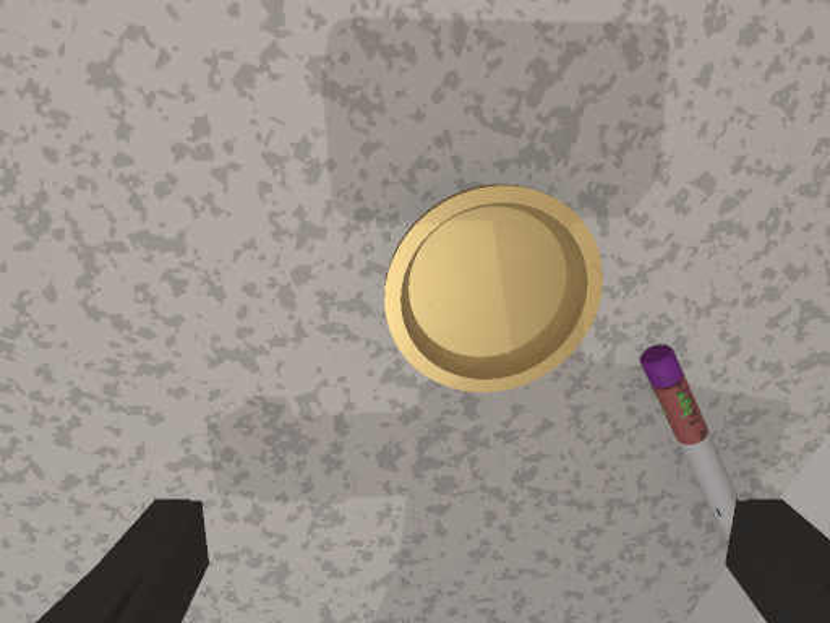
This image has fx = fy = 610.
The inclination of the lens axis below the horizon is 65°.
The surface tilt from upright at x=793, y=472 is 88°.
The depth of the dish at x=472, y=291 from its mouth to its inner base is 0.008 metres.
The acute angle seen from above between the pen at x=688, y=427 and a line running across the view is 60°.
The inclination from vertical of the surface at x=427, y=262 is 90°.
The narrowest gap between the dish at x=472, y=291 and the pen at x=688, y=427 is 0.025 metres.
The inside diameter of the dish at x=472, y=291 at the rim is 0.050 metres.
